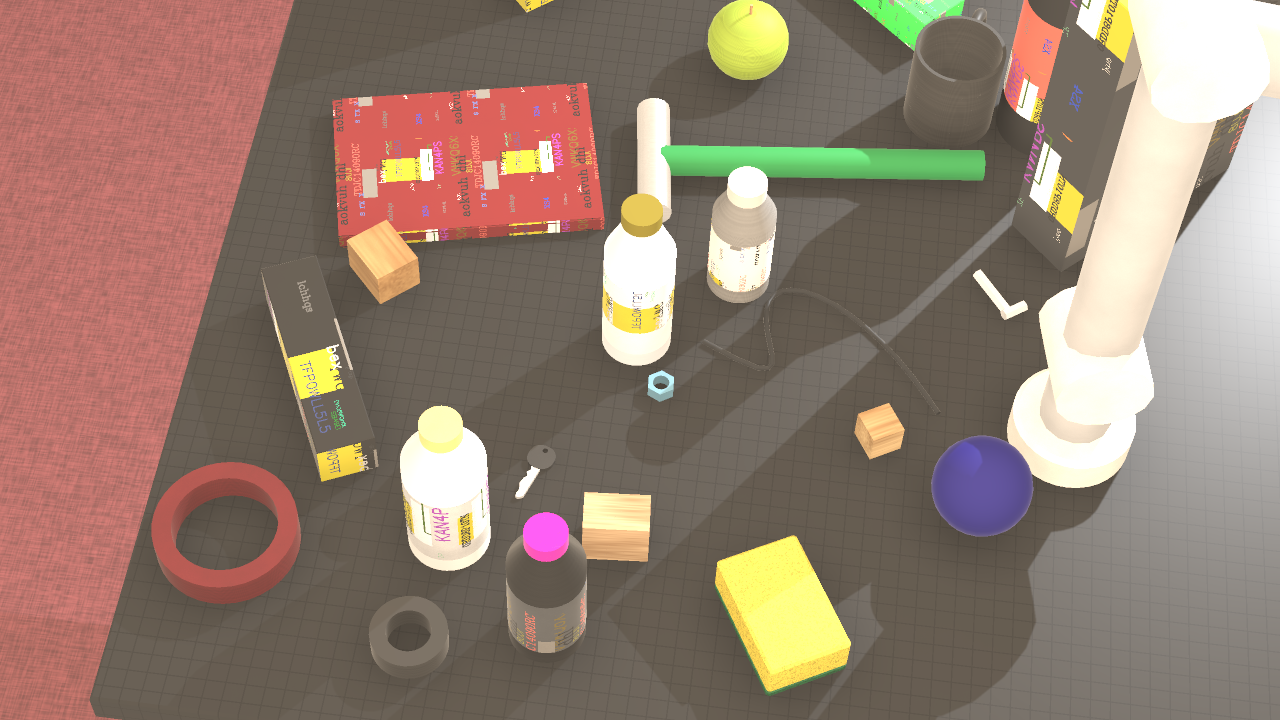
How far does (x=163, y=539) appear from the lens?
1589 millimetres

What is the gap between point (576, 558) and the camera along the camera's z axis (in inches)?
58.89

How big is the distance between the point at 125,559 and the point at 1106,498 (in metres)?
1.350

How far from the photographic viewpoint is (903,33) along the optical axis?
1.906 metres

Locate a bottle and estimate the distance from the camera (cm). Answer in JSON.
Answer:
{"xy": [638, 284], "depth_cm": 162.9}

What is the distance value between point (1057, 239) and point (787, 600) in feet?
1.305

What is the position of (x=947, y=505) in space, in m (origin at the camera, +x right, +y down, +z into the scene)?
(0.220, 0.104, 1.599)

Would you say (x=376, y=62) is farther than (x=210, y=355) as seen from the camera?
Yes

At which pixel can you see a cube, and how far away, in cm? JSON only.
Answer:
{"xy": [879, 431], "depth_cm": 165.6}

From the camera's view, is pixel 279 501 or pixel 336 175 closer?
pixel 279 501

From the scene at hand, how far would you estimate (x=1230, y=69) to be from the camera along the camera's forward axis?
129.4 cm

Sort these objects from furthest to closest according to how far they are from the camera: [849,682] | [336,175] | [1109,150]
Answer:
[336,175]
[1109,150]
[849,682]

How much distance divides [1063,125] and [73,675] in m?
1.386

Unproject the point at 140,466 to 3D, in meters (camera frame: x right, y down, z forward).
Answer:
(-0.599, 0.128, 2.686)

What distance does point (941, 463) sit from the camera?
63.35 inches

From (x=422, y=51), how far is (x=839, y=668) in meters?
0.662

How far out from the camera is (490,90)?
6.073 feet

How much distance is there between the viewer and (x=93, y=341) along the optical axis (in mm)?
2788

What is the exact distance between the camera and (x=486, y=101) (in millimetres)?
1844
